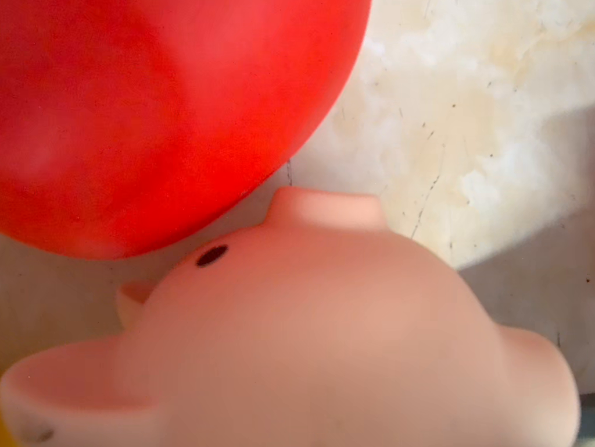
Operator: dist the point at (484, 240) to the point at (461, 26) (cm)?
Robot: About 9cm
Operator: From where this photo was taken, how far away is the point at (60, 277) (cm)?
Robot: About 14cm
Operator: the point at (430, 22) further than 30cm from cam
Robot: No
Operator: The point at (526, 283) is how far from the camera (cm)?
Robot: About 18cm
Operator: Give me the range from the camera to the point at (590, 31). Use cm.
Robot: About 20cm
Operator: Distance of the point at (484, 240) from the lens (cm)?
Robot: About 18cm
Operator: What's the straight distance from the point at (526, 283) over to the point at (561, 315) (cm)?
Robot: About 3cm
